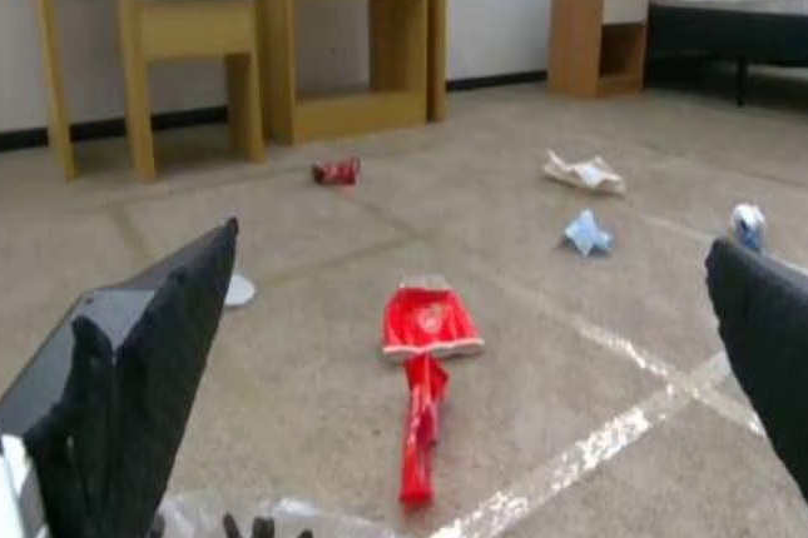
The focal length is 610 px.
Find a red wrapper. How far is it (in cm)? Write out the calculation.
Location: (331, 172)
Edges: (314, 176), (360, 169)
Size in pixels = sqrt((360 - 314)^2 + (176 - 169)^2) = 47 px
Real size: about 13.1 cm
Depth = focal length * real size / size in pixels = 610 * 13.1 / 47 = 170.0 cm
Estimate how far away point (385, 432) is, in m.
0.81
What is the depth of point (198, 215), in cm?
151.1
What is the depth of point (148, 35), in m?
1.65
